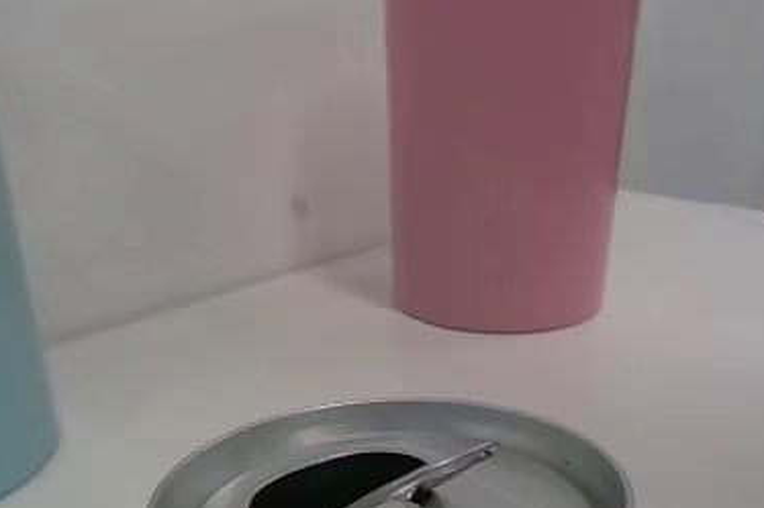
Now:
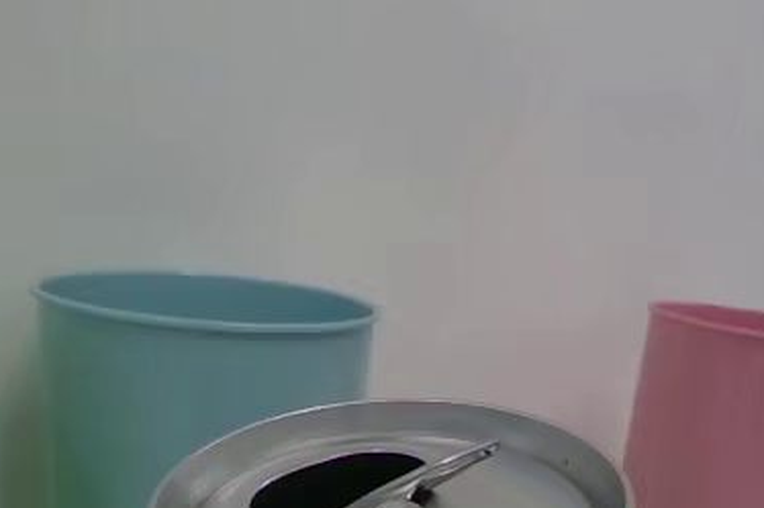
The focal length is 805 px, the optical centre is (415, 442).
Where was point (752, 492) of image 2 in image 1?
[520, 146]
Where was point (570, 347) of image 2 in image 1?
[321, 39]
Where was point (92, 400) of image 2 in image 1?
out of view
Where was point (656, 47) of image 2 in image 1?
out of view
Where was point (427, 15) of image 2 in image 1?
out of view
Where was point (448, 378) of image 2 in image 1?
[168, 83]
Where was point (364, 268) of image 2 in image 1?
out of view
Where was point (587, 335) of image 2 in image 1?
[338, 23]
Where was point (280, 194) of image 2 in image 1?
out of view
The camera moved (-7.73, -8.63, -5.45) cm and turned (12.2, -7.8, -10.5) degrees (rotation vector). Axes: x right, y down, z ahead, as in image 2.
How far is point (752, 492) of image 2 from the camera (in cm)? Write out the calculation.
Same point in image 1: (520, 146)
Lens distortion: small
Without the rotation = (520, 146) rotated by (-12.2, 7.8, 10.5) degrees = (662, 355)
Shift in y = 355 - 492 = -137 px
Pixels from centre = 355 - 442 = -87 px
Depth = (focal length × move down - pixels from centre × move ahead) / shift = (805 × (-8.63) - (-87) × (-5.45)) / (-137) = (-6947.15 - 474.15) / (-137) = -7421.3 / (-137) = 54.2 cm
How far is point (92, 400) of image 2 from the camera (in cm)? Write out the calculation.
Same point in image 1: out of view, so can't triangulate
Estimated depth ≈ 33.6 cm
